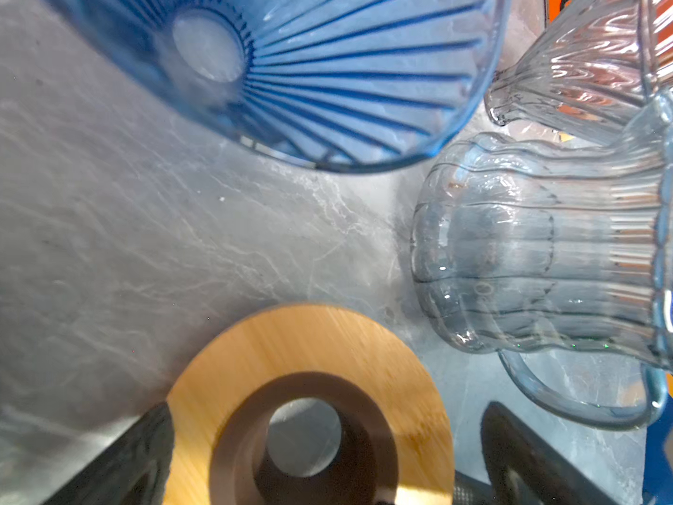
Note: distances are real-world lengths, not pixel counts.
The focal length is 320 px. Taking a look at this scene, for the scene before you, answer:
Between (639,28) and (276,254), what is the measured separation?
0.515 feet

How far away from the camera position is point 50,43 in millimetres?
85

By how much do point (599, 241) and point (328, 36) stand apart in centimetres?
10.8

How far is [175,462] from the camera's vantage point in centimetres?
9.5

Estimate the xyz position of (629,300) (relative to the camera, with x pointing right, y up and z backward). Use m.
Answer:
(0.095, -0.014, -0.107)

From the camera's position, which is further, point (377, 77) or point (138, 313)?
point (138, 313)

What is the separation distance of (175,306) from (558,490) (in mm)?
113

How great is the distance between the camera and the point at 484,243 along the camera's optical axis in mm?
135

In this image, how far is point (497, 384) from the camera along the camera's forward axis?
228 millimetres

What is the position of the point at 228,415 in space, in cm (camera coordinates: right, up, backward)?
(-3.3, -4.6, -9.9)

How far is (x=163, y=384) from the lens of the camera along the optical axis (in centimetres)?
10.9

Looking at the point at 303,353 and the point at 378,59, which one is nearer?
the point at 378,59

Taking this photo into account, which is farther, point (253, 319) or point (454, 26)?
point (253, 319)

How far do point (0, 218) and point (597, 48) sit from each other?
21.9 cm

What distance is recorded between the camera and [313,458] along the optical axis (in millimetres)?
145

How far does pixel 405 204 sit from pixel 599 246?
0.263 feet

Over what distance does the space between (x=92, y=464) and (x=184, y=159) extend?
0.08 m

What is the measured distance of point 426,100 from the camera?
0.219 ft

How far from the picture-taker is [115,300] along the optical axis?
3.90 inches

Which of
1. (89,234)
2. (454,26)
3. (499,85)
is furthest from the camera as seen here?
(499,85)

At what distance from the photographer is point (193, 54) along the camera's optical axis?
105mm

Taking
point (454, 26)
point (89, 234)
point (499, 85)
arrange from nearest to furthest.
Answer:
point (454, 26)
point (89, 234)
point (499, 85)

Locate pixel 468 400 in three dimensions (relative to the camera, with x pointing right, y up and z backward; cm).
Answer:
(8.4, -8.8, -21.0)
